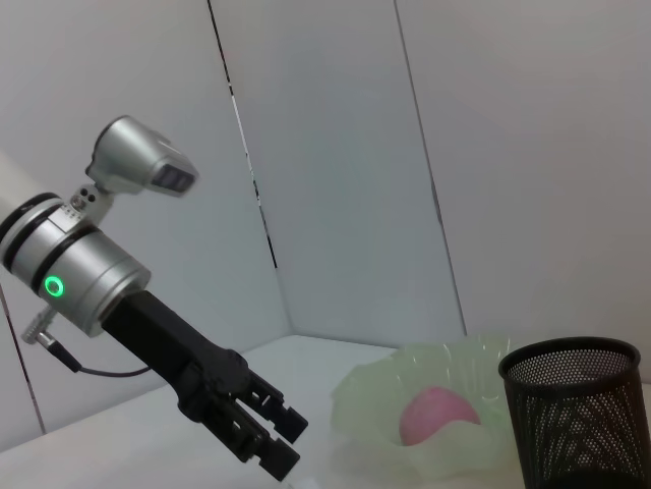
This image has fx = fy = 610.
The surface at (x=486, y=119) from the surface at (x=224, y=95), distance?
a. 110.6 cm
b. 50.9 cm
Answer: b
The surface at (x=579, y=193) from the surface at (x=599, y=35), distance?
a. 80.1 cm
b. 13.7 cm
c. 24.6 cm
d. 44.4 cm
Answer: b
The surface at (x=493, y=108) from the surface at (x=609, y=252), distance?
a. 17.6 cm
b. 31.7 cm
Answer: a
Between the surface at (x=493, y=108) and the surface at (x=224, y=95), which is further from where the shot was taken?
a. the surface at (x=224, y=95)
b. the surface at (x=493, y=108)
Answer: a
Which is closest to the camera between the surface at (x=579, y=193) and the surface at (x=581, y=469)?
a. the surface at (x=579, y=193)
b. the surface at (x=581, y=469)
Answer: b
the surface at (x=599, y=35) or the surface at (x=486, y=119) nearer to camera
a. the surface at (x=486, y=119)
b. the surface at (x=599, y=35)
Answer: b
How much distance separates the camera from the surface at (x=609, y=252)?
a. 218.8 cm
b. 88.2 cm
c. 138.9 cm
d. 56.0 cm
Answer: d
